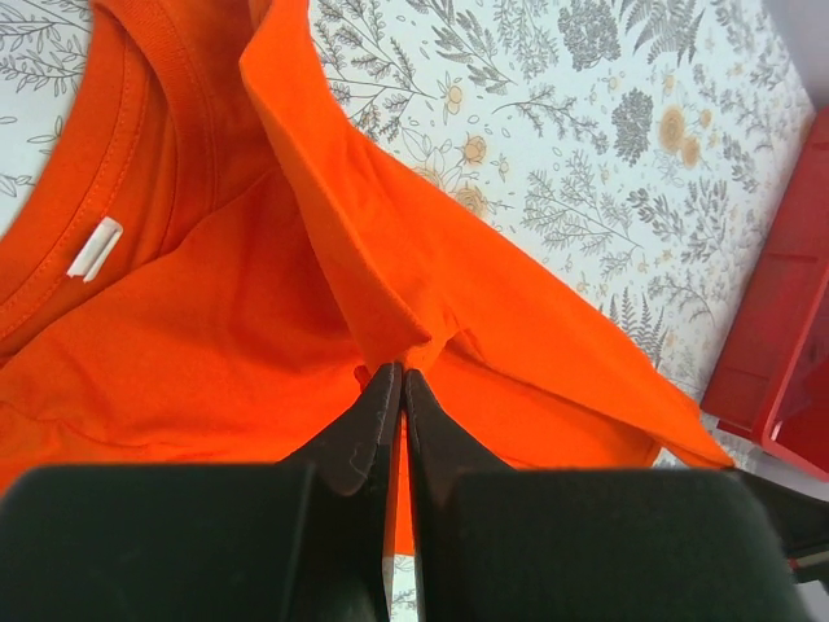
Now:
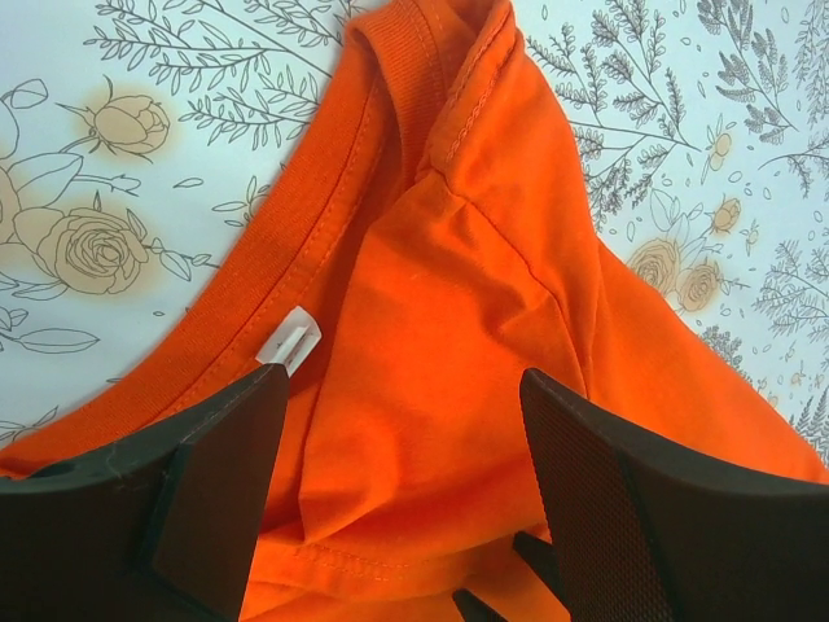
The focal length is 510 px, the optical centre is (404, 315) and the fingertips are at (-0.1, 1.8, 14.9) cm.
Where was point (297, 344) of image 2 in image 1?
[105, 242]
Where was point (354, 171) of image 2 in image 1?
[128, 108]
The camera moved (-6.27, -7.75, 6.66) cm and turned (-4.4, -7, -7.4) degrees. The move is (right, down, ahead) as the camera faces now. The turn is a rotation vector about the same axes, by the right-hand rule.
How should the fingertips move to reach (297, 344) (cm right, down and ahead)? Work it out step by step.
In image 1: (105, 242)
Lens distortion: small
With the camera's turn undone = (105, 242) rotated by (4.4, 7, 7.4) degrees = (193, 175)
Parallax in y = 175 - 344 = -169 px
Pixels from centre = 175 - 315 = -140 px
Depth = (focal length * move down - pixels from centre * move ahead) / parallax = (510 * (-7.75) - (-140) * 6.66) / (-169) = (-3952.5 - (-932.4)) / (-169) = -3020.1 / (-169) = 17.9 cm
Right of the camera = (x - centre x) * depth / focal length = (297 - 404) * 17.9 / 510 = -3.8 cm
Down from the camera = (y - centre y) * depth / focal length = (344 - 315) * 17.9 / 510 = 1.0 cm
From the fingertips = (right, down, depth) - fingertips = (-3.8, 1.0, 17.9) - (-0.1, 1.8, 14.9) = (-3.7, -0.8, 3.0) cm
Would the fingertips close on that exact spot? no
